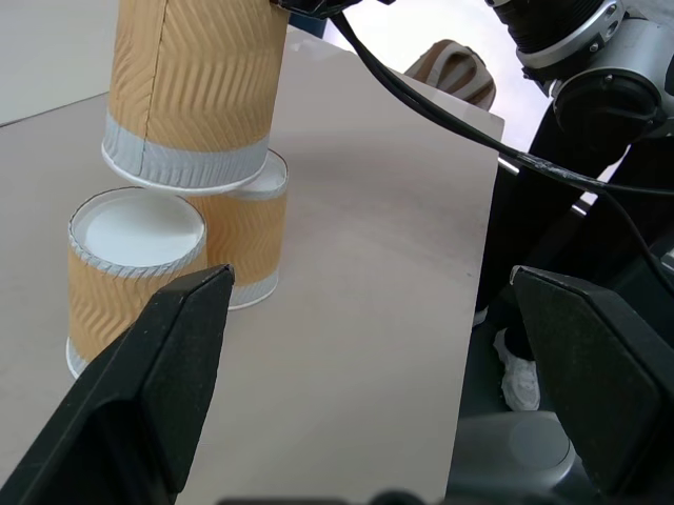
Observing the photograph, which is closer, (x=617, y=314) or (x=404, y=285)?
(x=617, y=314)

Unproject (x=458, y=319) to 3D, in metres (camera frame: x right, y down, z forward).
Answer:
(0.095, 0.052, 0.326)

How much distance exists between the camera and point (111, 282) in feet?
0.536

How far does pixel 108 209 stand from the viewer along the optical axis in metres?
0.176

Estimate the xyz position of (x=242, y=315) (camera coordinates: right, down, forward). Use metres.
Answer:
(-0.061, 0.040, 0.269)

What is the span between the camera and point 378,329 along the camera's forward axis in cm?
29.4

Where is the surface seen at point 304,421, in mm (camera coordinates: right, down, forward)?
(-18, 94, 230)

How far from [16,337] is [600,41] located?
1.294ft

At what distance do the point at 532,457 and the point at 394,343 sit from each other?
220 millimetres

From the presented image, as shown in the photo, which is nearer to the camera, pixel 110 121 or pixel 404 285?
pixel 110 121

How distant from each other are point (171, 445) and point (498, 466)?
454mm

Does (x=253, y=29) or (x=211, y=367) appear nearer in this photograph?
(x=211, y=367)

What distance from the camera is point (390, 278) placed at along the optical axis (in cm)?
33.7

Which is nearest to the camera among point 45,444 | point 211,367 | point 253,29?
point 45,444

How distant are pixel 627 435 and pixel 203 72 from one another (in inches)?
6.31

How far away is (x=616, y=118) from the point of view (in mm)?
280

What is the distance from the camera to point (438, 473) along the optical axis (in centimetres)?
23.1

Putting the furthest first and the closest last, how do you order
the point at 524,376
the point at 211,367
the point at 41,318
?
the point at 524,376 > the point at 41,318 > the point at 211,367

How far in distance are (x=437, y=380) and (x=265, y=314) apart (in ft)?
0.403

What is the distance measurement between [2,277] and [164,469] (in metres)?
0.238

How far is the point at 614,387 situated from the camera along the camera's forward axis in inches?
2.65

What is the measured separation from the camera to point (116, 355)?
0.064 metres

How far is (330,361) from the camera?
0.865ft
